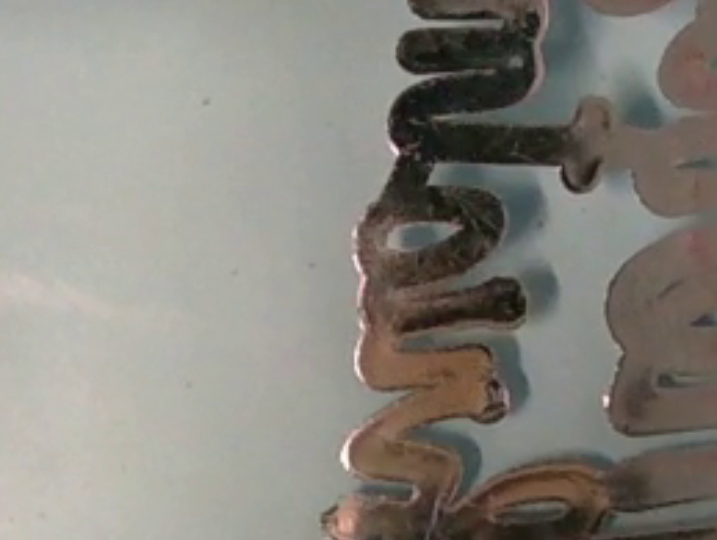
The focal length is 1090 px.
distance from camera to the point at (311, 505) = 10 cm.
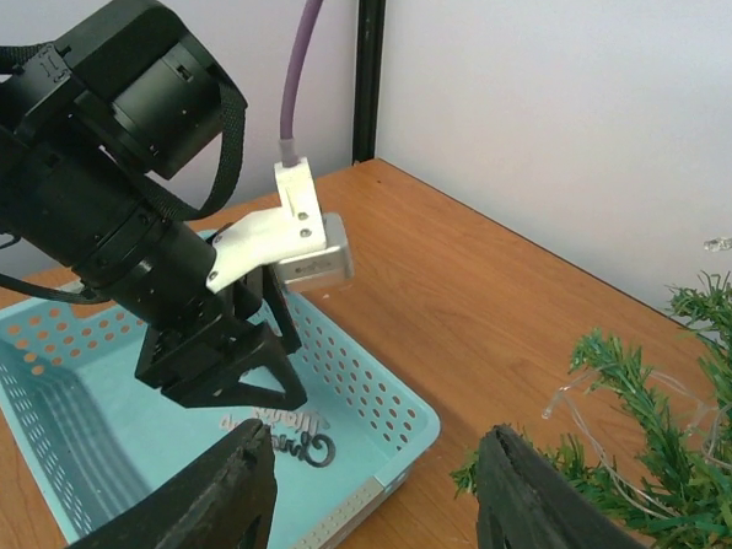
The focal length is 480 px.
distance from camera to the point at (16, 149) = 20 cm.
